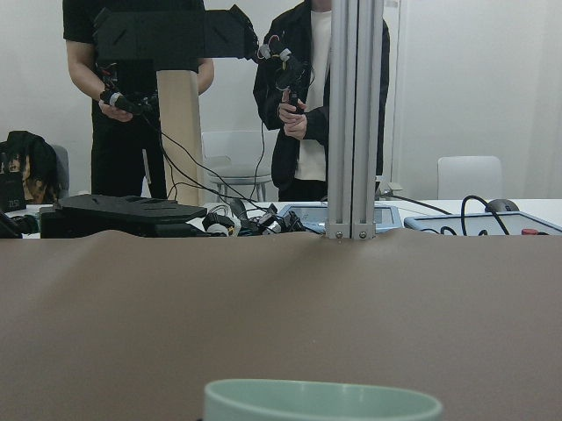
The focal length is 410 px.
Prompt: the depth at pixel x=428, y=354? Use a full sentence.
Response: From where the picture was taken, pixel x=428, y=354 is about 31.0 cm away.

Prompt: Pixel x=308, y=65 nearer to the lens than pixel x=176, y=74? Return a boolean.
Response: False

Prompt: Estimate depth: pixel x=545, y=88. Use a full sentence.
Response: From where the picture was taken, pixel x=545, y=88 is about 231.1 cm away.

Prompt: Determine whether pixel x=425, y=38 or pixel x=344, y=98 is closer to the camera. Use a full sentence.
Response: Of pixel x=425, y=38 and pixel x=344, y=98, nearest the camera position is pixel x=344, y=98.

Prompt: How far off is pixel x=264, y=330 from whoever took this picture? Use a full sentence.
Response: The camera sees pixel x=264, y=330 at a depth of 34.9 cm.

Prompt: How far does pixel x=428, y=354 sit from pixel x=344, y=98? Use a full sentence.
Response: The distance separating pixel x=344, y=98 and pixel x=428, y=354 is roughly 33.7 cm.

Prompt: Say how far pixel x=425, y=38 is from pixel x=176, y=74. Use a full sentence.
Response: Taking depth into account, pixel x=425, y=38 and pixel x=176, y=74 are 172.6 cm apart.

